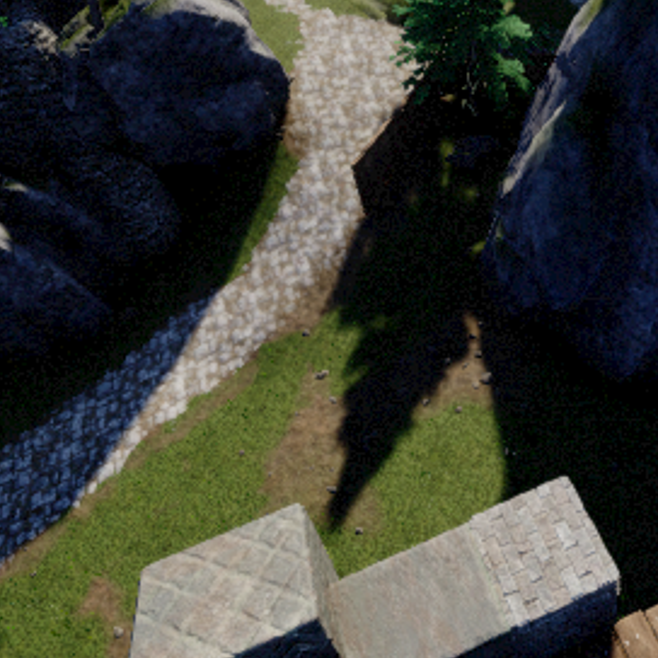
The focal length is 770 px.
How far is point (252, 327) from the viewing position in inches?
954

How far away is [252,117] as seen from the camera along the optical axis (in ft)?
83.4

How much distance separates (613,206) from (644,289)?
2174 millimetres

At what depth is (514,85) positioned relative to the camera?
83.1 ft

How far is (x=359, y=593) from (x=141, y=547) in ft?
48.7

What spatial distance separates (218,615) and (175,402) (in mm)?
17361

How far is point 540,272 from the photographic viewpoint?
799 inches

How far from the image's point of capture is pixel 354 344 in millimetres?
23183

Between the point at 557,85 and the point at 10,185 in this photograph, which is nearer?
the point at 557,85

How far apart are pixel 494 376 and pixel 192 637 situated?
15.7 metres

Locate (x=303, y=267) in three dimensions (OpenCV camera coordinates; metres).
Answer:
(-0.69, -2.05, 24.77)

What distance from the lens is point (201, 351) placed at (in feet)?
80.1

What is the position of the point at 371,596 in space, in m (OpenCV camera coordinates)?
(0.43, 2.16, 7.17)

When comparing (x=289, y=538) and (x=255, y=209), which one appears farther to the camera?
(x=255, y=209)

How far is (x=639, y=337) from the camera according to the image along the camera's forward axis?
1877cm

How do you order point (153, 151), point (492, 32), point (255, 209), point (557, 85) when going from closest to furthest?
1. point (557, 85)
2. point (492, 32)
3. point (153, 151)
4. point (255, 209)

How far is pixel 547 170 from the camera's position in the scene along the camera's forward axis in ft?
62.8

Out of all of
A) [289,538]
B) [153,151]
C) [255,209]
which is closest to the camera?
[289,538]

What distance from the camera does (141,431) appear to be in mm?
23242

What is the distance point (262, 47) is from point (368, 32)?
20.0 feet

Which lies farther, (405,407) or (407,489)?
(405,407)

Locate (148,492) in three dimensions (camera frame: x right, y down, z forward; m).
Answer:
(-4.26, 3.78, 21.99)

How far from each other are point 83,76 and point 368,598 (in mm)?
19184
